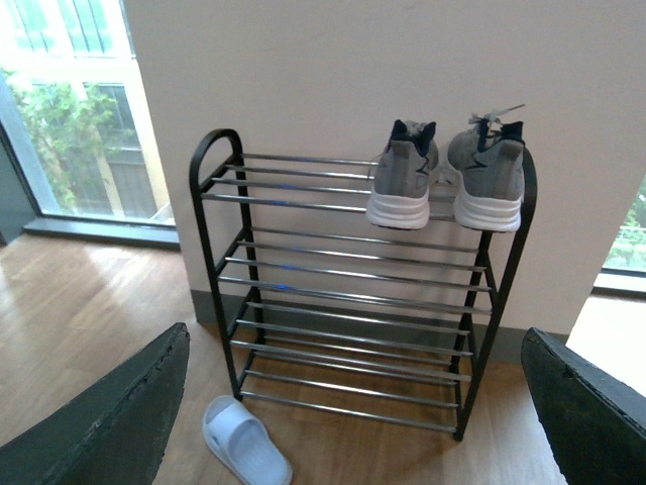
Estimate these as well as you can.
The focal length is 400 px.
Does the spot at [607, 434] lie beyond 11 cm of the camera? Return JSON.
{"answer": false}

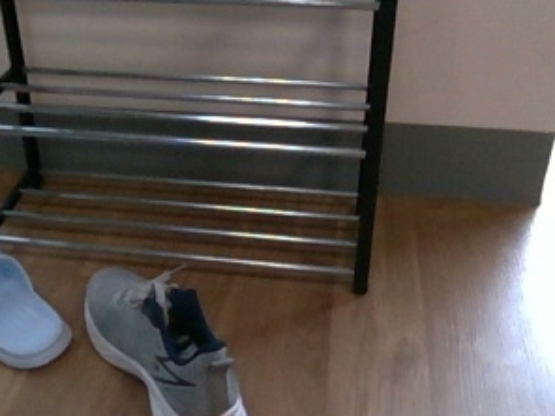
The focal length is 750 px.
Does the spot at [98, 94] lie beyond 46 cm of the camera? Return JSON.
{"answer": true}

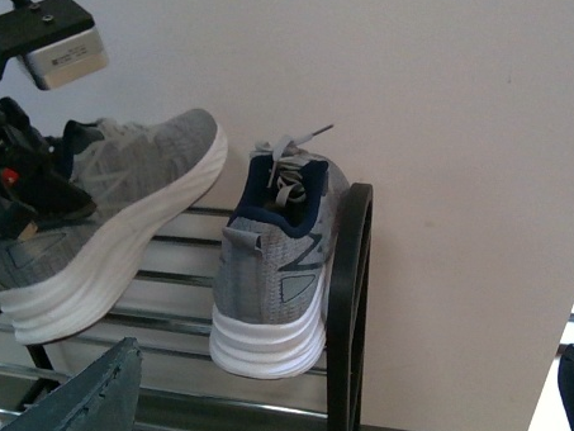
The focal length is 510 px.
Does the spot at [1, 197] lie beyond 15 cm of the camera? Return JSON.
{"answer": true}

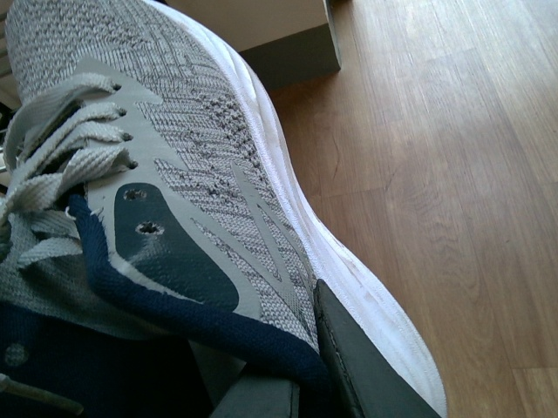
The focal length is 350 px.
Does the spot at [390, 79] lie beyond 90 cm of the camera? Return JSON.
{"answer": false}

